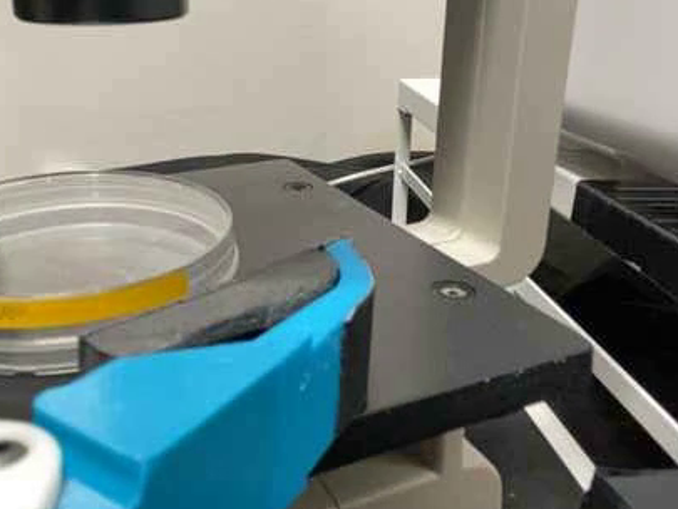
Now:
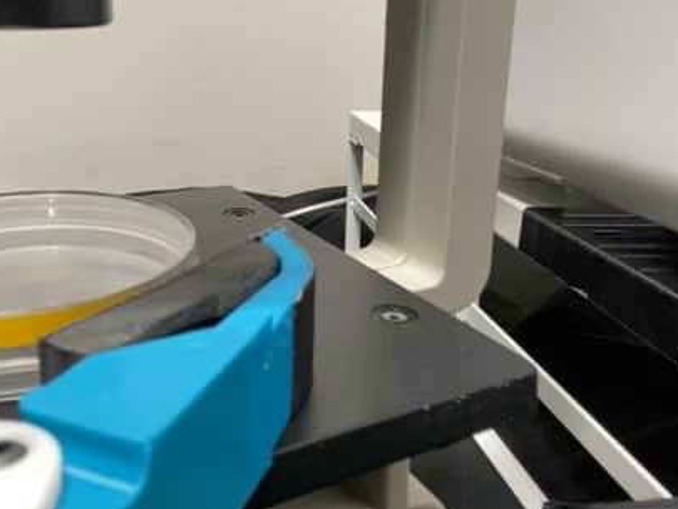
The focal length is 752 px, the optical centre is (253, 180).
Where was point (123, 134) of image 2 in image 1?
[172, 100]
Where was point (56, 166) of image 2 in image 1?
[107, 131]
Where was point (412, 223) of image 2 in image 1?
[468, 200]
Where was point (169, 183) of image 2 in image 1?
[217, 148]
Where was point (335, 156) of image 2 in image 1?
[382, 121]
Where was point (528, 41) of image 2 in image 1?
[586, 12]
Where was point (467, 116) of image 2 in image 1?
[526, 97]
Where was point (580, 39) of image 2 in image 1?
[639, 12]
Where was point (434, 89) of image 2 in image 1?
[493, 70]
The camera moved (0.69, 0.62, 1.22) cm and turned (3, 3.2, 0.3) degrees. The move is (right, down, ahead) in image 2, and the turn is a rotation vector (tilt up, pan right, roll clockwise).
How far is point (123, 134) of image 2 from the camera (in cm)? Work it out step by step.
Match in image 1: (172, 100)
Lens distortion: small
Without the rotation = (172, 100) rotated by (-3, -3.2, -0.3) degrees = (129, 140)
Parallax in x = 129 − 123 = 6 px, too small to triangulate
Depth ≈ 105.3 cm
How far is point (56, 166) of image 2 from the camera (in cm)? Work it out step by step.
Match in image 1: (107, 131)
Lens distortion: small
Without the rotation = (107, 131) rotated by (-3, -3.2, -0.3) degrees = (63, 171)
Parallax in x = 63 − 56 = 7 px, too small to triangulate
Depth ≈ 103.6 cm
